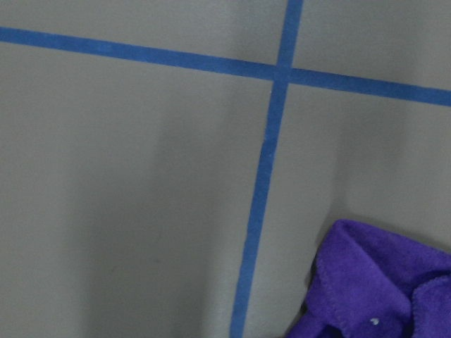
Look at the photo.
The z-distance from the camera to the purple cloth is 199 mm.
